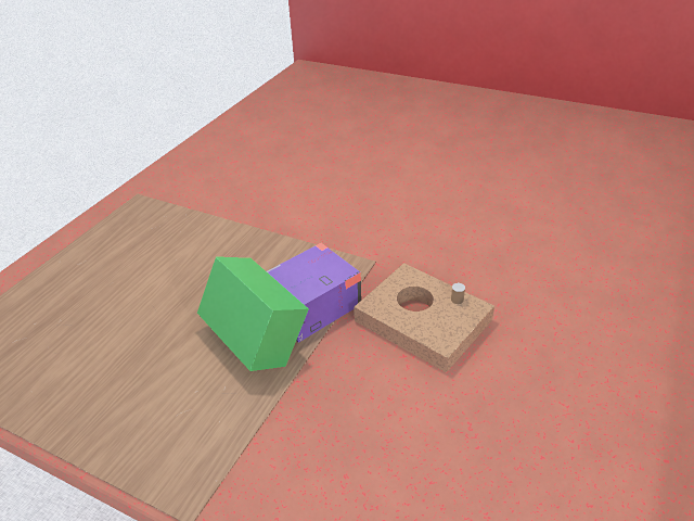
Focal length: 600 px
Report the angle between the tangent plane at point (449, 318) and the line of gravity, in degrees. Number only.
90
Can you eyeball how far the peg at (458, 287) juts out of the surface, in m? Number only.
0.019
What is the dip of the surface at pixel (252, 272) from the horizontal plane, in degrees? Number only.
31
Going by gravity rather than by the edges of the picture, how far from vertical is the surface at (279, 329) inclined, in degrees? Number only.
0
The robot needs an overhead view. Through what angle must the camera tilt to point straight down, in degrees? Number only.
50
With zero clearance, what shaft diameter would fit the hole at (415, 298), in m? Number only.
0.043
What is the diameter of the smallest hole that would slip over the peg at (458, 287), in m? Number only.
0.015
